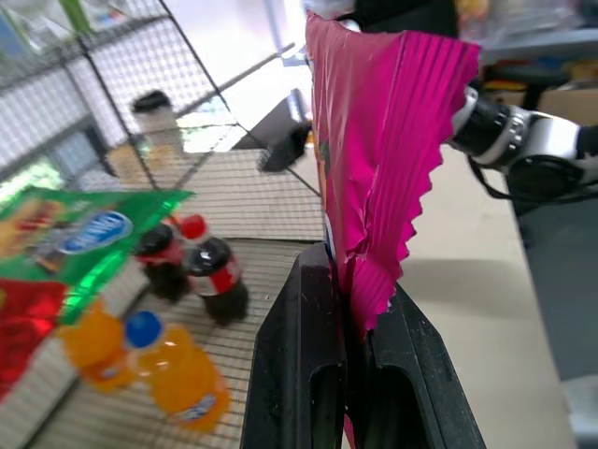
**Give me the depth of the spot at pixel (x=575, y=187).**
341 mm

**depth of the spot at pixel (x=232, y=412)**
379 mm

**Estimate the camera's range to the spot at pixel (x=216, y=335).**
456 mm

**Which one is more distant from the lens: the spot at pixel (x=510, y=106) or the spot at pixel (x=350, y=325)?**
The spot at pixel (x=510, y=106)

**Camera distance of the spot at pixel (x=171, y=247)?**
467 mm

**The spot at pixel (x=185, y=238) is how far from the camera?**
398 mm

